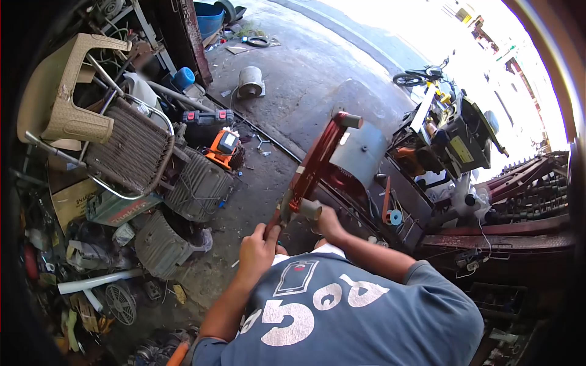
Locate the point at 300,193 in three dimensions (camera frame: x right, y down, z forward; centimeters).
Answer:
(0.8, 1.9, 45.4)

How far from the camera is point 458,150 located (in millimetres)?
894

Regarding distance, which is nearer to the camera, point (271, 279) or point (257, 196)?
point (271, 279)

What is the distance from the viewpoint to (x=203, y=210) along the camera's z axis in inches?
40.06

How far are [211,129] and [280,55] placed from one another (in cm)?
139.8

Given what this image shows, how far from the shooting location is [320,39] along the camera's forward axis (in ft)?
7.49

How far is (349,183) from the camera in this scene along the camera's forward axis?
1112 mm

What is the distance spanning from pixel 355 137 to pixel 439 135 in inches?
25.23

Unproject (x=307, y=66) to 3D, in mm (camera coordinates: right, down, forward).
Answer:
(126, -1411, 1908)

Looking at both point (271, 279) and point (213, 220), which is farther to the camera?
point (213, 220)

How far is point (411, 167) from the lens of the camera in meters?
1.31

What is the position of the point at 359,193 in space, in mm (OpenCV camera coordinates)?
(396, 47, 1137)

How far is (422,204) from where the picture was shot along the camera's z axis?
3.889 feet

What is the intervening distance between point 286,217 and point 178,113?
1171 mm

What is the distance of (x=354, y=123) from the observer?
469 millimetres

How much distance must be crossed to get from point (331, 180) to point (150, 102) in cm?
107.0

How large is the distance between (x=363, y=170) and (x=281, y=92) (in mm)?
1215

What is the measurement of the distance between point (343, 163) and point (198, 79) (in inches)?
59.34

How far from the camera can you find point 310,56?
207.9 cm

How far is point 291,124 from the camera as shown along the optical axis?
1.55 metres
